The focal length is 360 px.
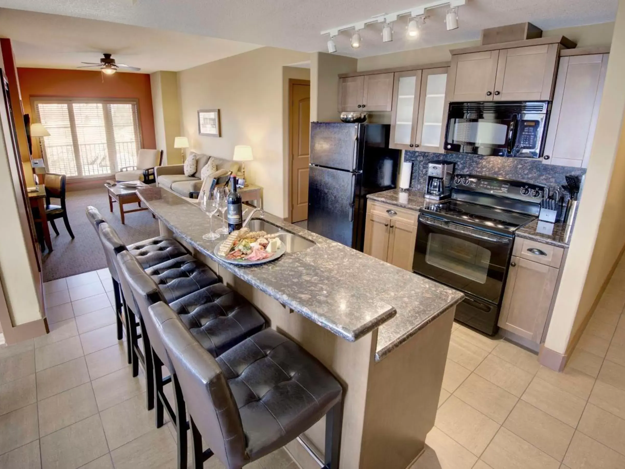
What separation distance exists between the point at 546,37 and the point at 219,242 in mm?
2752

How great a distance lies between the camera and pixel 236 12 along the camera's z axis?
7.99 ft

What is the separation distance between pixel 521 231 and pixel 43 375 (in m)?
3.40

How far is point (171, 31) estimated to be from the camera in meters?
3.90

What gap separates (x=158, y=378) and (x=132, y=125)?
26.9ft

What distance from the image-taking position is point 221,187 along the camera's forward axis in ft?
6.85

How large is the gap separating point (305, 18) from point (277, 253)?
1949 millimetres

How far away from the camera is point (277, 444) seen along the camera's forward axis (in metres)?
1.21

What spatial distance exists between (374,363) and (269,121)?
4.66 meters

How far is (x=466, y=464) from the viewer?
6.01 feet

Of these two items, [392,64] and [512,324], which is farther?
[392,64]

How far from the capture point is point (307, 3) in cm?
228

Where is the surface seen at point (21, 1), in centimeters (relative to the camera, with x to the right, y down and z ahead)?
(-187, -149, 221)

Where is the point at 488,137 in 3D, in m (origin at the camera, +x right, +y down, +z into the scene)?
(1.38, -0.76, 2.86)

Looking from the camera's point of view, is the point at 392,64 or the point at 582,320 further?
the point at 392,64

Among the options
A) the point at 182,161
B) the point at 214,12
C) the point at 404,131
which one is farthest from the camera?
the point at 182,161

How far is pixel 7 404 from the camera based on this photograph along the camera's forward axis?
2053 millimetres

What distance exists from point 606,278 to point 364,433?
11.4 ft

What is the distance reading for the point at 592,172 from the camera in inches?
86.0

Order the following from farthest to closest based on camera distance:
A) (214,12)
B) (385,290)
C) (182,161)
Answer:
(182,161) > (214,12) > (385,290)

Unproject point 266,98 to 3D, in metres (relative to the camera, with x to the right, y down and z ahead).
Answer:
(-0.69, -2.02, 5.29)

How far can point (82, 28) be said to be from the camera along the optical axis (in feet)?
13.2

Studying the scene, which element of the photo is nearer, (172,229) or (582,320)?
(172,229)
